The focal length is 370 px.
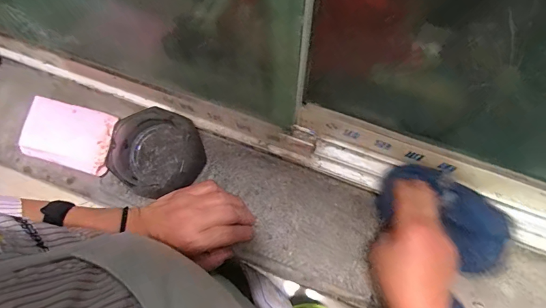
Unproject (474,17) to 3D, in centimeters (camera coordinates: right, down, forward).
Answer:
(30.0, -20.3, 55.8)

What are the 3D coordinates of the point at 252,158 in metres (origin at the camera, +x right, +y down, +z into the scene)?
(-0.026, 0.006, 0.482)

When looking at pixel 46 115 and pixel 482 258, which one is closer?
pixel 482 258

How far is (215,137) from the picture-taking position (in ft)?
1.613

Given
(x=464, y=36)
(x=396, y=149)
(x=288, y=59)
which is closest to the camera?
(x=288, y=59)

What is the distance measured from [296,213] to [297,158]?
0.070m

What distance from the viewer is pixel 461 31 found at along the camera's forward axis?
1.893 ft

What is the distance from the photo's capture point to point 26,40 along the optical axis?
1.536 feet

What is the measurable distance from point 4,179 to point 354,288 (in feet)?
1.606

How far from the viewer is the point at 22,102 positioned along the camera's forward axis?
1.673 feet

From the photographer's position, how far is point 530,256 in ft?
1.457

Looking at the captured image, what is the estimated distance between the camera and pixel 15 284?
0.220 meters

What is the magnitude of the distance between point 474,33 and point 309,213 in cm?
38.4

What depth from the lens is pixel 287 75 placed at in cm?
31.5

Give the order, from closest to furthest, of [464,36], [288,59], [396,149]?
[288,59] → [396,149] → [464,36]

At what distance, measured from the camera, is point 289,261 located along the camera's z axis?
1.483 feet

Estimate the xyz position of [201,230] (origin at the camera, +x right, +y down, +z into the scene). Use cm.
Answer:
(-7.9, 8.5, 41.5)

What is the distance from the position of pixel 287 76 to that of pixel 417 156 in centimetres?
20.6

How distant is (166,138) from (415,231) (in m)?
0.316

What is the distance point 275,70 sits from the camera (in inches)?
12.34

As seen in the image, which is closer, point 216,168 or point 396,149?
point 396,149

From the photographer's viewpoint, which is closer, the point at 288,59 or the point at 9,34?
the point at 288,59

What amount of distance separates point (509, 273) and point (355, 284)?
0.600 ft
